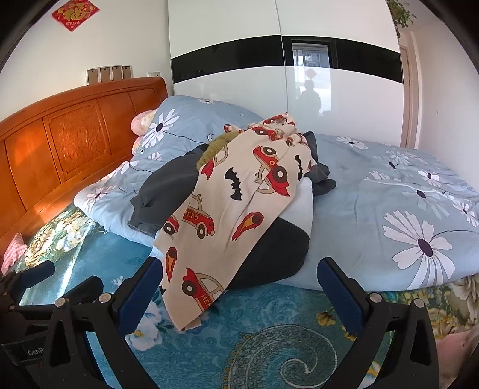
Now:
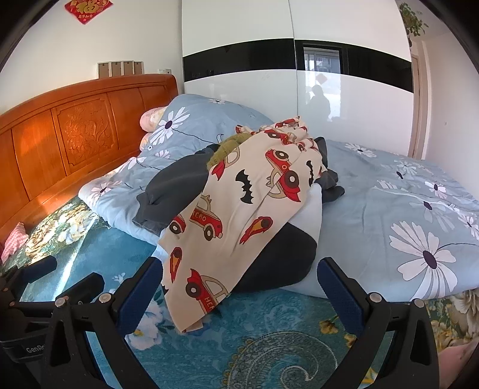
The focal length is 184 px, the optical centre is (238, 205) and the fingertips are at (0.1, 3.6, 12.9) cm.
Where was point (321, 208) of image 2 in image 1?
[312, 201]
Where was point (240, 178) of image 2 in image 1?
[229, 176]
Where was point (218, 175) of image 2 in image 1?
[208, 174]
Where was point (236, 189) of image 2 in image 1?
[225, 187]
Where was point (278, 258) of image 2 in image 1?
[271, 253]
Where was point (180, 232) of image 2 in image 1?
[174, 232]
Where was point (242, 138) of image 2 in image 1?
[231, 136]
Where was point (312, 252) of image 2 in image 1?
[305, 246]
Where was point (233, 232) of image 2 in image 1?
[224, 229]
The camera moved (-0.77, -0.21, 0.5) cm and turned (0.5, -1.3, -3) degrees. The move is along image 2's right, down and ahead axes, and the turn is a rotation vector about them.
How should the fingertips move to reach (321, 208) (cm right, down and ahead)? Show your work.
Match in image 1: (312, 201)
Lens distortion: small
Without the rotation = (312, 201) rotated by (-0.5, 1.3, 3) degrees = (317, 207)
Parallax in x = 317 - 321 = -4 px, too small to triangulate
Depth ≈ 30.8 cm
Right of the camera ≈ 14.9 cm
Down from the camera ≈ 0.5 cm
From the fingertips = (right, down, depth) - fingertips = (14.9, 0.5, 30.8) - (0.1, 3.6, 12.9) = (14.8, -3.1, 17.9) cm
If I closed now, would that point be between the fingertips? no
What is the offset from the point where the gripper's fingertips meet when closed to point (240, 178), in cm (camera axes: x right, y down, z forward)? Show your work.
Match in image 1: (229, 176)
Lens distortion: small
Without the rotation = (229, 176) rotated by (-0.5, 1.3, 3) degrees = (235, 177)
Parallax in x = 235 - 240 = -5 px, too small to triangulate
Depth ≈ 25.7 cm
Right of the camera ≈ 0.2 cm
Down from the camera ≈ -3.9 cm
From the fingertips = (right, down, depth) - fingertips = (0.2, -3.9, 25.7) - (0.1, 3.6, 12.9) = (0.1, -7.5, 12.8) cm
If I closed now, would that point be between the fingertips? no
